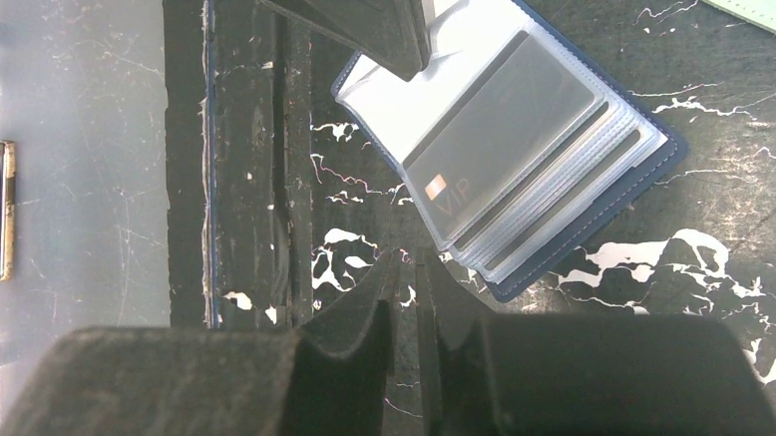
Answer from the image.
Suppose you drive the end effector forward by 0.03 m. Would you still come up short of the blue-grey credit card located at (509, 122)?
Yes

Sideways adjustment for the blue-grey credit card located at (509, 122)?
0.049 m right

